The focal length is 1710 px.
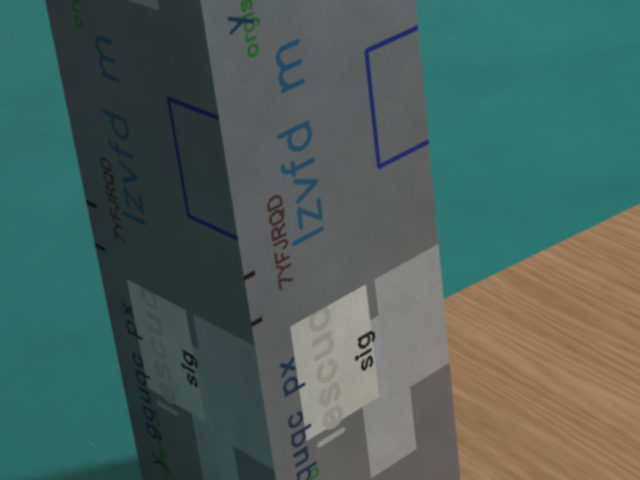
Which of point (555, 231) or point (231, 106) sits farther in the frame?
point (555, 231)

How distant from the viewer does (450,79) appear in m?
0.831

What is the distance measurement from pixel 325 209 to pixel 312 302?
2.6 centimetres

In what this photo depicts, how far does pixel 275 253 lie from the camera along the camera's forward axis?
45.1 centimetres

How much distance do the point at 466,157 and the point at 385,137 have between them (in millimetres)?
291

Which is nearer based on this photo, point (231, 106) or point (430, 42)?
point (231, 106)

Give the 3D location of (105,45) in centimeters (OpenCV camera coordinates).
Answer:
(-5.7, -5.1, 45.2)

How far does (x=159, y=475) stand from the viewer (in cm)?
53.3

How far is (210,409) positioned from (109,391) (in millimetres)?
137

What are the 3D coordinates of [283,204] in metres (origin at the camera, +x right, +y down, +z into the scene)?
(-0.010, -0.009, 0.448)

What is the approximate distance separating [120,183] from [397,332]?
0.090 meters

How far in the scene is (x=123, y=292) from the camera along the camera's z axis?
50.2 centimetres

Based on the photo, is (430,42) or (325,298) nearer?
(325,298)

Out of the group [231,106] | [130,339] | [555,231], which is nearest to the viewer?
[231,106]

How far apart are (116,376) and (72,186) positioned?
6.62 inches

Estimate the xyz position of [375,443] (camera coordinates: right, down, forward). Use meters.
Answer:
(0.016, 0.060, 0.501)

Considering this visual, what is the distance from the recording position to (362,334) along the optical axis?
0.483 meters

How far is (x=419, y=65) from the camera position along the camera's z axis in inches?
18.38

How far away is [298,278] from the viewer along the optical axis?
0.460m

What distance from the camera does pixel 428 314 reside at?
0.500 m

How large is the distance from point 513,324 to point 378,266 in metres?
0.159

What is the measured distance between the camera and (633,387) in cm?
58.2

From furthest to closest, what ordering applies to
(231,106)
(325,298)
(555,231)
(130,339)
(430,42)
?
1. (430,42)
2. (555,231)
3. (130,339)
4. (325,298)
5. (231,106)
